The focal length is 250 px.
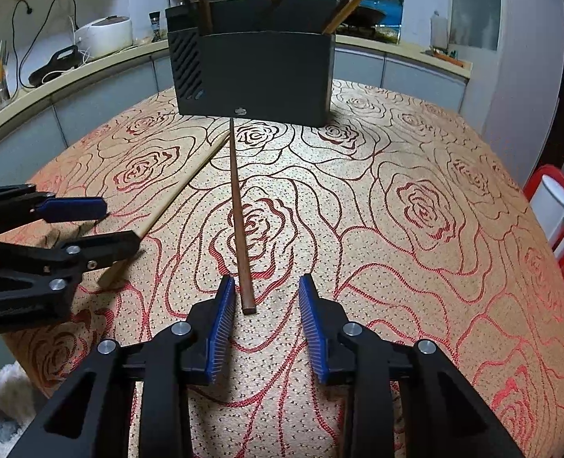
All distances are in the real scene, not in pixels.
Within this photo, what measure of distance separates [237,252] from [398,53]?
1086mm

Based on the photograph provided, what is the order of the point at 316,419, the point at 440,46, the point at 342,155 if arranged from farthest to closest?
the point at 440,46
the point at 342,155
the point at 316,419

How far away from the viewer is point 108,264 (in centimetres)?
11.4

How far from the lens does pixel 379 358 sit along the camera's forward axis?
6.1cm

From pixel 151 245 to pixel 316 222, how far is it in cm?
11.1

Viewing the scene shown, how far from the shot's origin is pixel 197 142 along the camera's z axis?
0.247m

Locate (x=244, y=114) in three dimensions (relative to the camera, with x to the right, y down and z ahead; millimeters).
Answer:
(-46, -145, 292)

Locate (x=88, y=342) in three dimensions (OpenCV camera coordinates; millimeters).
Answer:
(-105, 64, 96)

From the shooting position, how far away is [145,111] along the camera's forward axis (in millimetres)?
342

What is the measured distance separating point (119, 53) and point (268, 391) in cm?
92.2

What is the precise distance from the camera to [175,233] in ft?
0.512

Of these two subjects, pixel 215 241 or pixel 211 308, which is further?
pixel 215 241

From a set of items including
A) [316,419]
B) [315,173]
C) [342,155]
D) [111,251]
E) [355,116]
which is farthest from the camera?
[355,116]

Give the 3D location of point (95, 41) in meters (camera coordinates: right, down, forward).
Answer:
(-0.789, -0.809, 0.614)

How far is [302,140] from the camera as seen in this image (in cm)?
25.1

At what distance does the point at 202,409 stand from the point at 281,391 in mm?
36

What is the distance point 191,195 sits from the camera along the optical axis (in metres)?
0.184

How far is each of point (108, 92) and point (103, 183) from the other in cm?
66.6

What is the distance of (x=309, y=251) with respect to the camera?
0.151 metres

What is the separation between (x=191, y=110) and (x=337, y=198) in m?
0.250

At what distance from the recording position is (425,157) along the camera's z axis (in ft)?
0.814

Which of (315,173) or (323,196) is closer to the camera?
(323,196)
